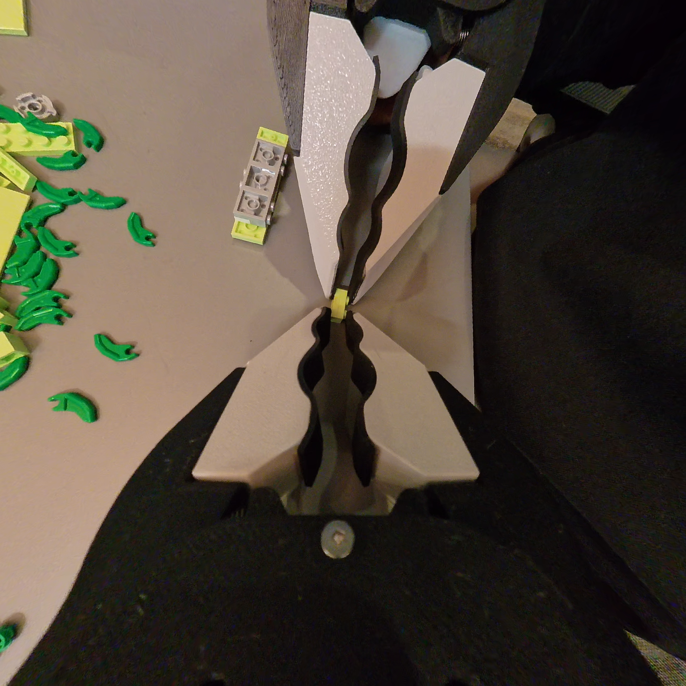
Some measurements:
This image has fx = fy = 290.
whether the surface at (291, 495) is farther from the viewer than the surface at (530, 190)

no

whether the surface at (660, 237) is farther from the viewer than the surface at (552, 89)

no

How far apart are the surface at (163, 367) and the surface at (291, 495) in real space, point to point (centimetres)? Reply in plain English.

Just about 8.2cm.

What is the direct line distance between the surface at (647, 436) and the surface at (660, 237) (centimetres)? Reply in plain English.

It's about 8.6cm.

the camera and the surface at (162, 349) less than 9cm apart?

no

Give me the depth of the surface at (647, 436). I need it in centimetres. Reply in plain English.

About 11.5cm from the camera.

